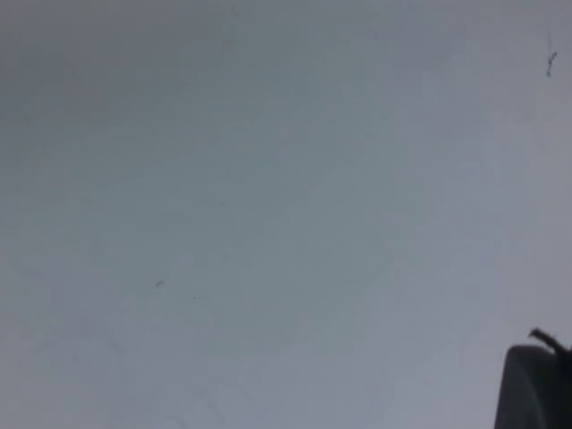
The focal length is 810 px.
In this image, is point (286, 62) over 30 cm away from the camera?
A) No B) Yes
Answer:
B) Yes
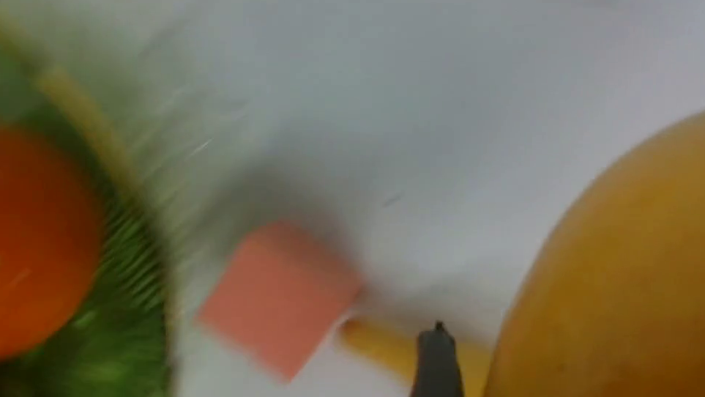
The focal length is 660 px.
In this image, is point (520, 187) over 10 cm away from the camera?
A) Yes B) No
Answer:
A) Yes
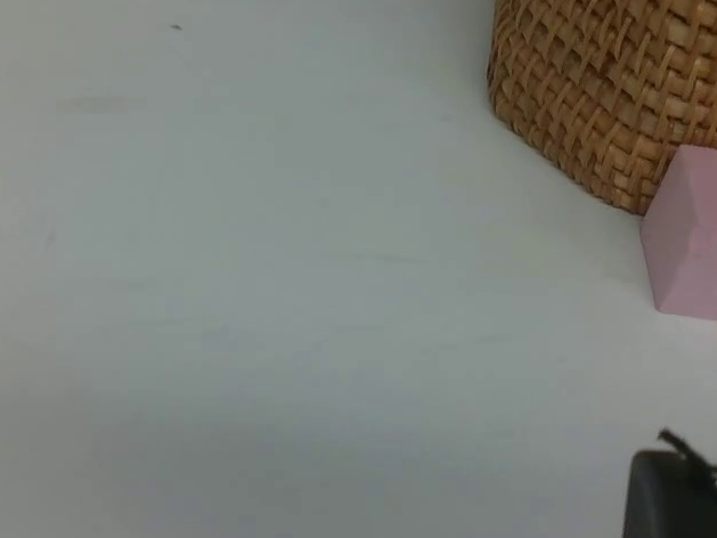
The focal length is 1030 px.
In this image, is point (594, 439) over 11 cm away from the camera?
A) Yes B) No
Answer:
A) Yes
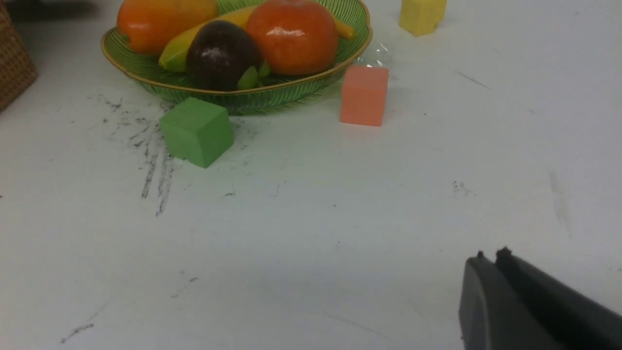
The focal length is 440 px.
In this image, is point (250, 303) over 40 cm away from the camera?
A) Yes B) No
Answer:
B) No
